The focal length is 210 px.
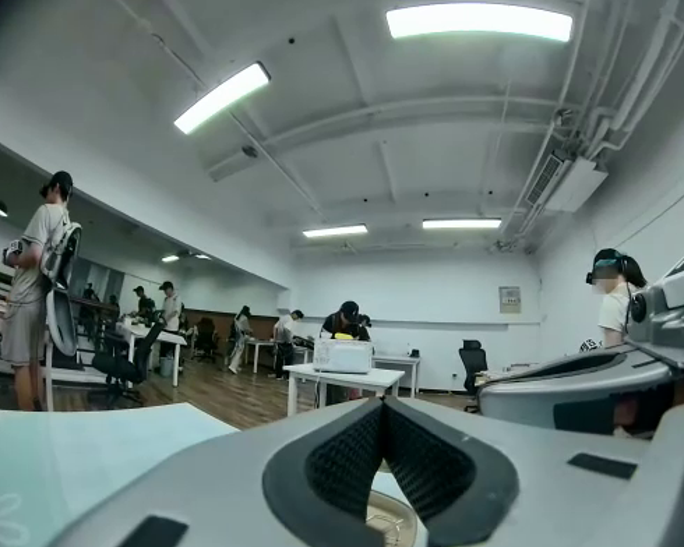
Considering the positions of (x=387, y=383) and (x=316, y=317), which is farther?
(x=316, y=317)

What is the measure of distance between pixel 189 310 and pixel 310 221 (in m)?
4.530

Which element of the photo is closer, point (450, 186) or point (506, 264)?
point (450, 186)

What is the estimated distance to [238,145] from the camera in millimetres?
2706

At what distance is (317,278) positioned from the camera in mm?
4867

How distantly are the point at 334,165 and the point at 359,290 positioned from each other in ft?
8.125

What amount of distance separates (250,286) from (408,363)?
4.063 m

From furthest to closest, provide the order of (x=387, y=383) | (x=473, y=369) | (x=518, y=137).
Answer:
(x=473, y=369) > (x=518, y=137) > (x=387, y=383)

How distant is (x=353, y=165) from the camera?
113.56 inches

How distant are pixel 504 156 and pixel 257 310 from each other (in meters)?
5.530

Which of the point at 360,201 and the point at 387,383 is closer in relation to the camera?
the point at 387,383

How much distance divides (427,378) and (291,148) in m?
4.328

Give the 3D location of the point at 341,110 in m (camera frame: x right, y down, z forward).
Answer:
(-0.064, -1.876, 2.155)

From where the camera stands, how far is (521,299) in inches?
123.02

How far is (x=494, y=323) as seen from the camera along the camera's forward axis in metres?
3.219

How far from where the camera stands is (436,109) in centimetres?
186.0

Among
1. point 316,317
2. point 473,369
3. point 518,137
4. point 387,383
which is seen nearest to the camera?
point 387,383

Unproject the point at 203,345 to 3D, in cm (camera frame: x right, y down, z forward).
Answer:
(-340.0, 163.8, 455.8)

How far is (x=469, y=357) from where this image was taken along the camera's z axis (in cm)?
249.9

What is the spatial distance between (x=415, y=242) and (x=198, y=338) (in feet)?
17.602

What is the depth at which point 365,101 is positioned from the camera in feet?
6.446

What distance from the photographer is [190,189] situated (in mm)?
2849

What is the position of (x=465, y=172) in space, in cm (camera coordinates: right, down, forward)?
(167.6, -147.6, 252.8)
